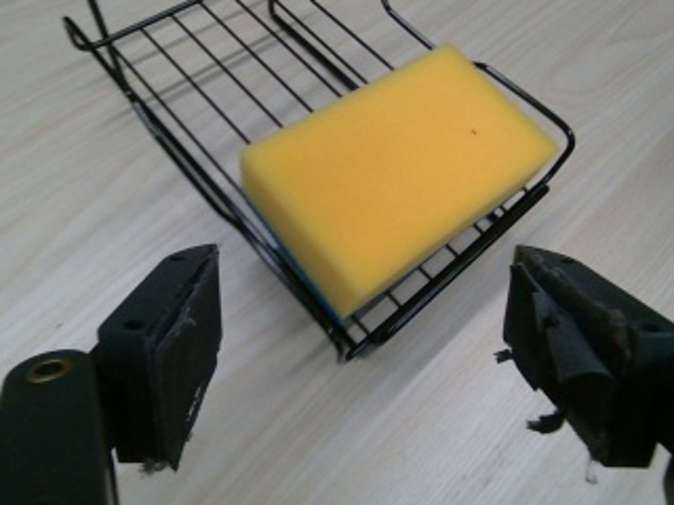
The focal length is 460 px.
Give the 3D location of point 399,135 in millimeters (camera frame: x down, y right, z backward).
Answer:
(-45, 24, -178)

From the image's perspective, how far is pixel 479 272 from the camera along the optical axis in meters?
0.235

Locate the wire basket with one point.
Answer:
(194,167)

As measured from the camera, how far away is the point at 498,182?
0.178m

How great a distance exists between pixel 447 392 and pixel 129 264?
0.522ft

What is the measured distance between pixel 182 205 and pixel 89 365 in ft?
0.564

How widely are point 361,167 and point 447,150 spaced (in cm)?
3.6

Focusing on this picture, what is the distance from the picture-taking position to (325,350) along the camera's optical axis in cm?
20.9

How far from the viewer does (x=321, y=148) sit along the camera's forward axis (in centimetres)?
17.1

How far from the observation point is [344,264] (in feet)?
0.507

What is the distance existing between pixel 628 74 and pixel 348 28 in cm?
19.2

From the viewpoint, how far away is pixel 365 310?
0.219 m

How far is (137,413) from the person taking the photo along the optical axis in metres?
0.069

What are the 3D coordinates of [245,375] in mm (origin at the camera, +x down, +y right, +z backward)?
(54, -40, -200)

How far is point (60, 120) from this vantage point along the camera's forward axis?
0.240m

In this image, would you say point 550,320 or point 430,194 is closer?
point 550,320

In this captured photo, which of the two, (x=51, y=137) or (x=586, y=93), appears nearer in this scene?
(x=51, y=137)

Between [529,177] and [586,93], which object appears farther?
[586,93]

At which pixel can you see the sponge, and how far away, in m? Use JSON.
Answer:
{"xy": [399, 175], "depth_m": 0.171}
